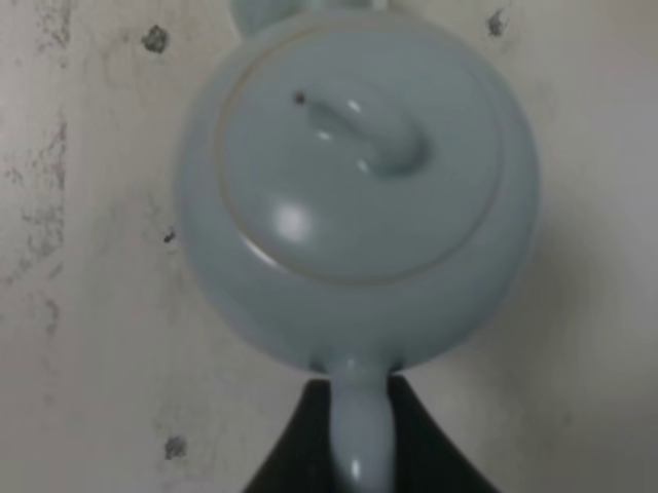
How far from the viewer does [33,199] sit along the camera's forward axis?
25.7 cm

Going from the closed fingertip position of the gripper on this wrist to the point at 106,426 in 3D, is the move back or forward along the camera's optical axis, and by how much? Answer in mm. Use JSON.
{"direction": "back", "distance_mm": 22}

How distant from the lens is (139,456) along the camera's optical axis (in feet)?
0.330

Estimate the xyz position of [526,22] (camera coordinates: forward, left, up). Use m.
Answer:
(0.274, -0.085, 0.098)

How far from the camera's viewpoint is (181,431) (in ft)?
0.859

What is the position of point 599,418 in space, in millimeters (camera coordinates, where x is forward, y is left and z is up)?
(96, -41, -26)

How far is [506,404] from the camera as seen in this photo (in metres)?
0.274

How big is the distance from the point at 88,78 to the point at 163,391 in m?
0.133

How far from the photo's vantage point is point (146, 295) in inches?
10.26

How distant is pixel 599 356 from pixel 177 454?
0.187 m

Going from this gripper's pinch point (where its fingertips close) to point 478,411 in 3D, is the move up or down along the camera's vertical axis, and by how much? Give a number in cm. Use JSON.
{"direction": "down", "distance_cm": 4.1}

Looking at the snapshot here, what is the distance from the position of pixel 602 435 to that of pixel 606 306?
202 millimetres

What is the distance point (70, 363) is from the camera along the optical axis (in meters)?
0.258

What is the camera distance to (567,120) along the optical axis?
0.905ft

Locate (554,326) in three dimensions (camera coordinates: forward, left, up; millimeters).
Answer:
(277, -98, -34)

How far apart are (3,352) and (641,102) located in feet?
0.954

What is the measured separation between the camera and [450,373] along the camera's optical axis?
27.2 cm

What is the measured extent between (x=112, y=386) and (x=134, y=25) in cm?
14.9

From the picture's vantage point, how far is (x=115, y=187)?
10.21 inches

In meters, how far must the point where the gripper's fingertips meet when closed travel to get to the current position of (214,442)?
0.160

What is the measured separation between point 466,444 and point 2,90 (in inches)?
9.56

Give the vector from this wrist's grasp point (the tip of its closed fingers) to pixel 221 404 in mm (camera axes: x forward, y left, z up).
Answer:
(143, 48, -36)
